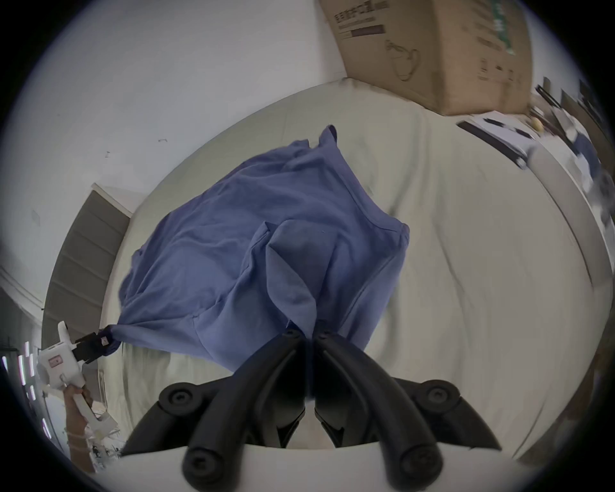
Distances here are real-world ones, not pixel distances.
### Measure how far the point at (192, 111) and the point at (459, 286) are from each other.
102.2 centimetres.

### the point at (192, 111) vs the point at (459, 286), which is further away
The point at (192, 111).

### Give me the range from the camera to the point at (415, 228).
17.4 centimetres.

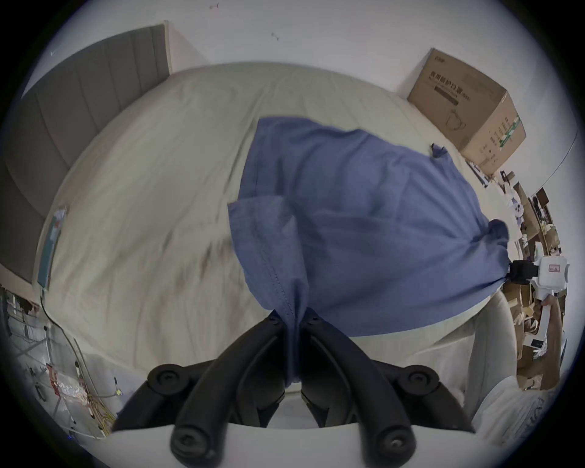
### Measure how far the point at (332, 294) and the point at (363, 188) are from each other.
14.6 centimetres.

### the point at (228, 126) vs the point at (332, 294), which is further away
The point at (228, 126).

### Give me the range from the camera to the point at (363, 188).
21.3 centimetres.

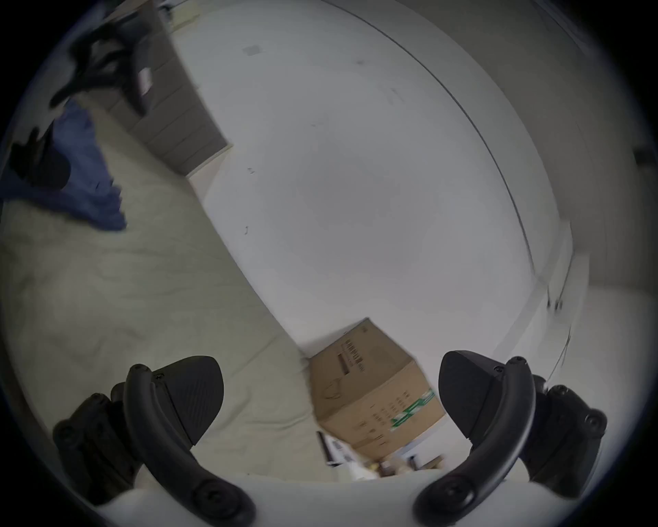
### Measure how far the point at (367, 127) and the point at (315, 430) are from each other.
181.2 centimetres.

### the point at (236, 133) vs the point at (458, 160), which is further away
The point at (458, 160).

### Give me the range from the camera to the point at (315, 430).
53.3 centimetres.

